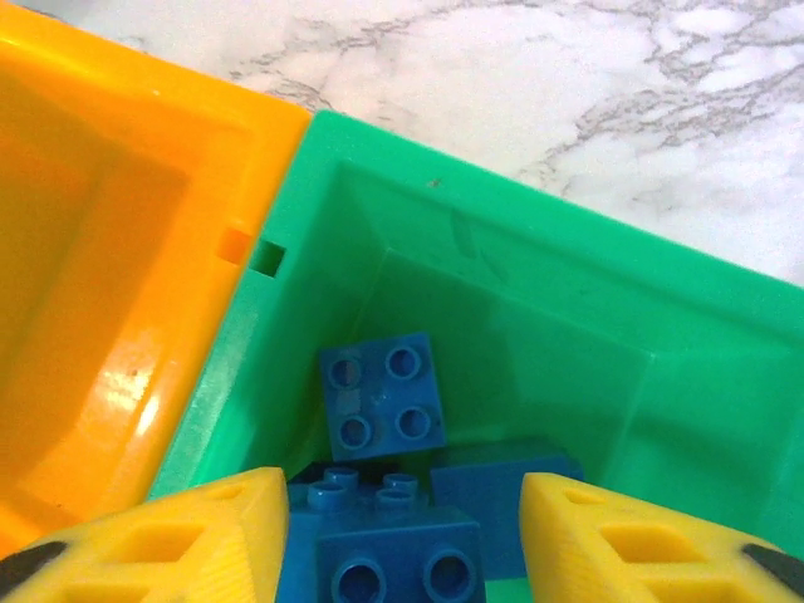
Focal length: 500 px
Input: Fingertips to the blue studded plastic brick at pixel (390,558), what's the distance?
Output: 0.011 metres
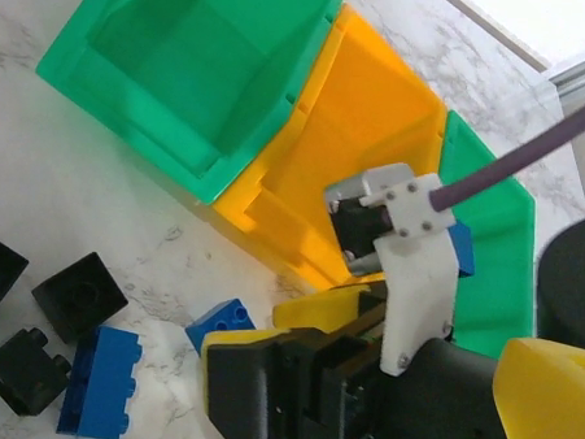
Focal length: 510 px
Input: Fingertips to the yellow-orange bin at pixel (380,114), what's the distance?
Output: 0.355 metres
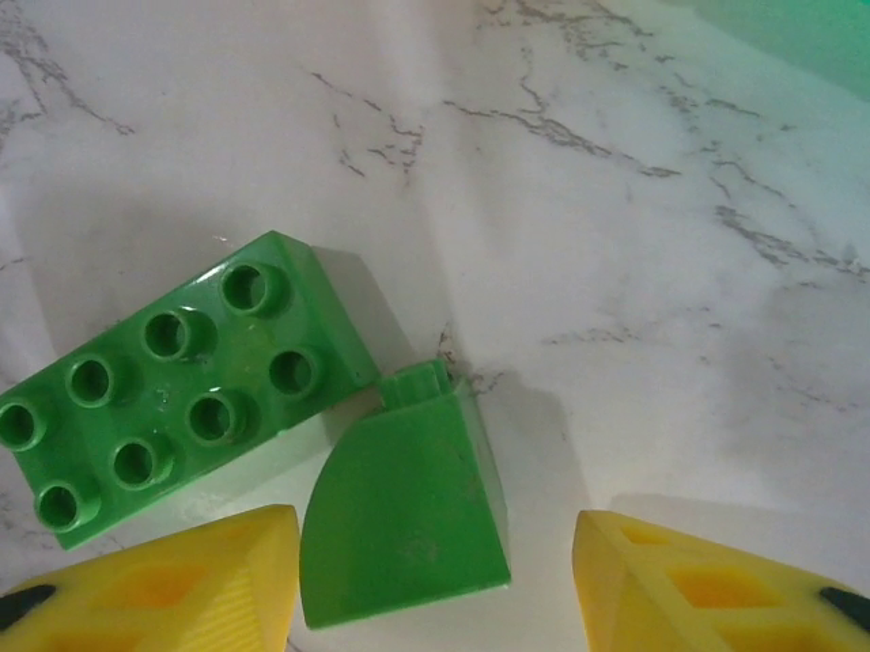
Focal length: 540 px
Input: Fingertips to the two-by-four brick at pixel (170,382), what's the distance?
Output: 0.053 metres
